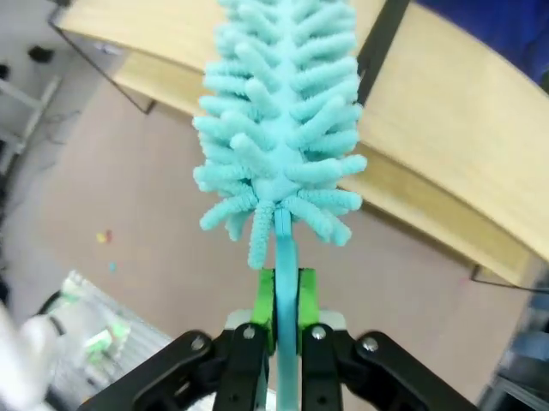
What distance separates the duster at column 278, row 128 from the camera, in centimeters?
11.4 cm
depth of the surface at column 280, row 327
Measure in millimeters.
125 mm
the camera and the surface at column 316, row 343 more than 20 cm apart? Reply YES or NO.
NO
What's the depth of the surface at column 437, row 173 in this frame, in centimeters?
25.4 cm
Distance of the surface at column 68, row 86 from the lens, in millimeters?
1670 mm
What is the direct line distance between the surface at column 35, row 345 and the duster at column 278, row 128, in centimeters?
67.8 cm
